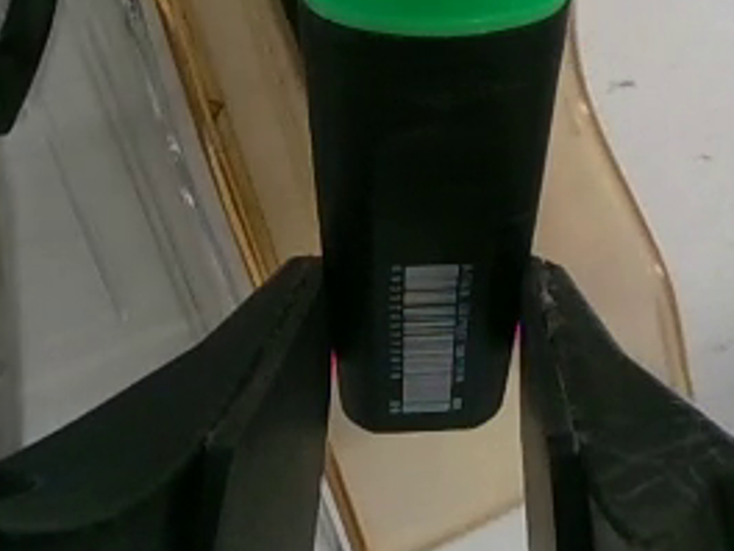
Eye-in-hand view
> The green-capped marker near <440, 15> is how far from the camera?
around 4.1 in
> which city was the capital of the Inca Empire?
Cusco
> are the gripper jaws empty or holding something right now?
holding something
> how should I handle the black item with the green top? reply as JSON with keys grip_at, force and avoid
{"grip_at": "sides of the black body", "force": "light to moderate", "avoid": "pulling on the green part"}
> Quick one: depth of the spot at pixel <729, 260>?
around 12.3 in
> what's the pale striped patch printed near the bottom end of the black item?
a barcode
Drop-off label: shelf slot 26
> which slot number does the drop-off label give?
The label gives slot 26.
